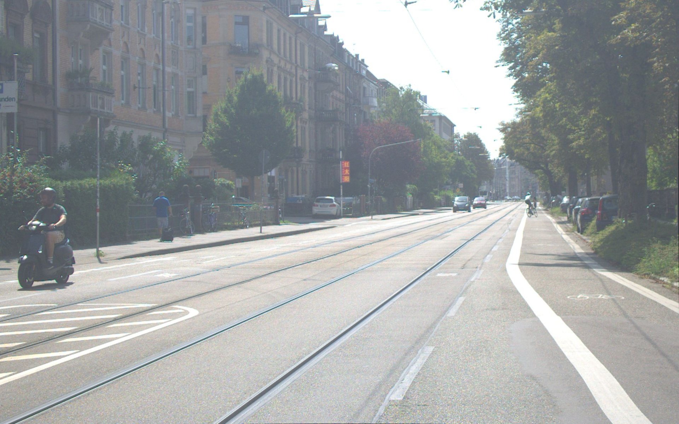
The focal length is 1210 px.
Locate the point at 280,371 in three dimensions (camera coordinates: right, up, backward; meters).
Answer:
(-0.49, -1.41, -10.53)

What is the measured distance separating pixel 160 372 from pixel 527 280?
37.2 ft

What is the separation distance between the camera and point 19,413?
8.61 metres

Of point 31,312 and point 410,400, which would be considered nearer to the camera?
point 410,400

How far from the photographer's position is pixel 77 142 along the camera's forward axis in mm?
50277

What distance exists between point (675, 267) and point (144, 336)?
1119 cm

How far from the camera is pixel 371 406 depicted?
868 cm

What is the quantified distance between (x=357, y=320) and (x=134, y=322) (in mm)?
2753

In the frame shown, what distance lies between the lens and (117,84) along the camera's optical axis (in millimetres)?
51879

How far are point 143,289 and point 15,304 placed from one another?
3.25 m

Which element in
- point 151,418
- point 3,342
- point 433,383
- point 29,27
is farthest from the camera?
point 29,27

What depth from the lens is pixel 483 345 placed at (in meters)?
12.0

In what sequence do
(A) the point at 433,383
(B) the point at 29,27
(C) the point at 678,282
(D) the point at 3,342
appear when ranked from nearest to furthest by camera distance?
(A) the point at 433,383
(D) the point at 3,342
(C) the point at 678,282
(B) the point at 29,27

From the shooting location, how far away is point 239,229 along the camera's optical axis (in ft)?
169

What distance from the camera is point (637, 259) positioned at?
972 inches

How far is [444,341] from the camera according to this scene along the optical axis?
1255cm

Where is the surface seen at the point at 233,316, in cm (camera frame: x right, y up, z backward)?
(-131, -137, -1536)

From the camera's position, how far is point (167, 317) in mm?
15426

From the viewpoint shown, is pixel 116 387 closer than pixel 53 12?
Yes

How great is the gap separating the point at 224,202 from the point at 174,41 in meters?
16.0

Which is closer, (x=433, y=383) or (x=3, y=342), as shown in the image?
(x=433, y=383)

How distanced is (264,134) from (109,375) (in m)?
61.0

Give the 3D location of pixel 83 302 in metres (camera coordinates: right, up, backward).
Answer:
(-3.72, -1.39, -17.80)
